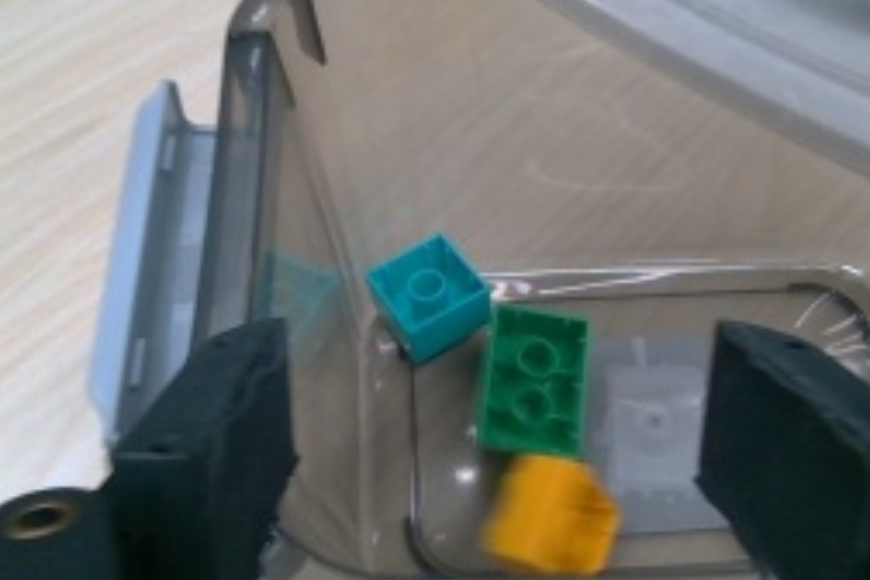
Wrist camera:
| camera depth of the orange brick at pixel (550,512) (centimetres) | 22.3 |
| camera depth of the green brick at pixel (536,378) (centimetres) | 24.0 |
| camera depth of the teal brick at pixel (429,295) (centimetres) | 25.8 |
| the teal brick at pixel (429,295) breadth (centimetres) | 3.5 |
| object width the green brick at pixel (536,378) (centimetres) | 3.4 |
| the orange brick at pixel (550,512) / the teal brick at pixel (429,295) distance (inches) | 3.3 |
